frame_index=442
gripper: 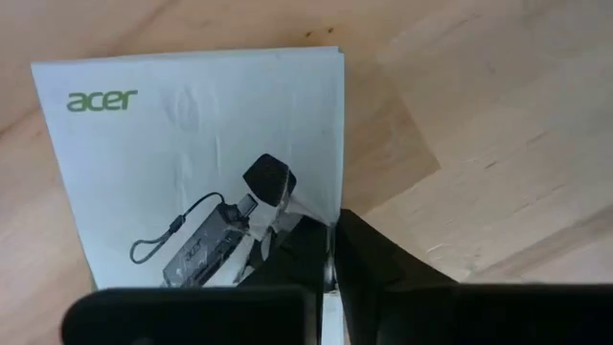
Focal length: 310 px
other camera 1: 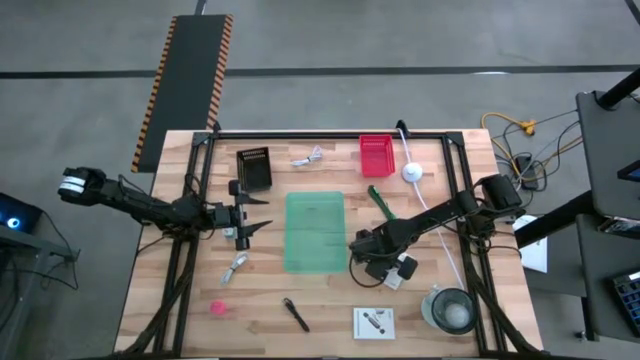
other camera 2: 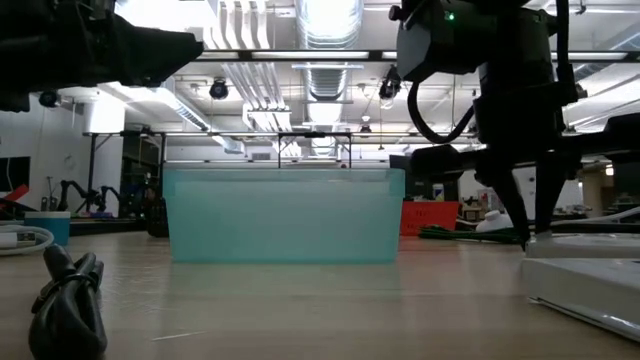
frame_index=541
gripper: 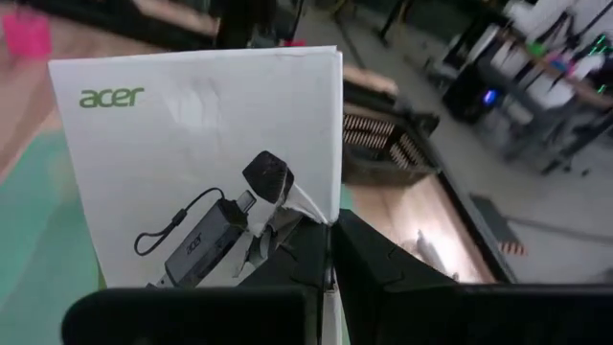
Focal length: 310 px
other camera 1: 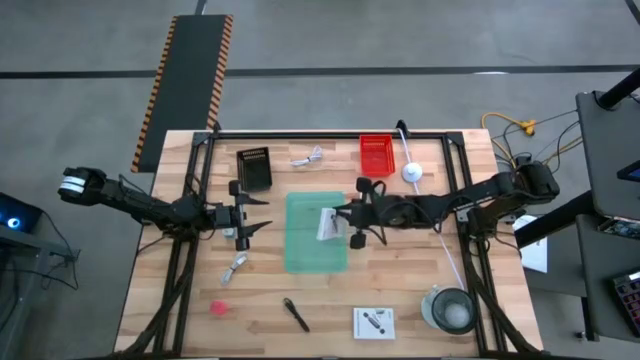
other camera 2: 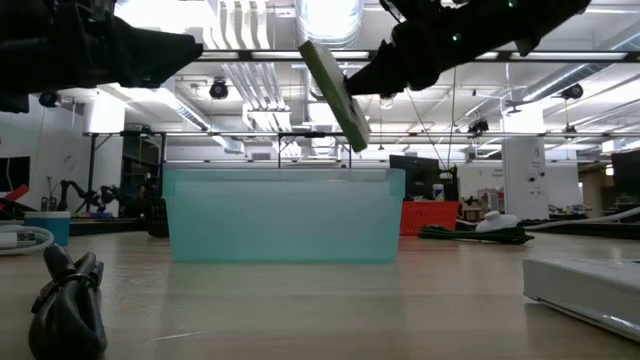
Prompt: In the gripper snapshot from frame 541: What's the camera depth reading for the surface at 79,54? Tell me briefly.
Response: Estimated at 39.7 cm.

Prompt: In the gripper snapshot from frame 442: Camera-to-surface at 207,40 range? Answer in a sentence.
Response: That's 9.6 cm.

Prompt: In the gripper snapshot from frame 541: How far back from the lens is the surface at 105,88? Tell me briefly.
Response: Roughly 9.1 cm.

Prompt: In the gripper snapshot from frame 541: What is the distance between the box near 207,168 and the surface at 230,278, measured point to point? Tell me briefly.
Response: Around 3.8 cm, point to point.

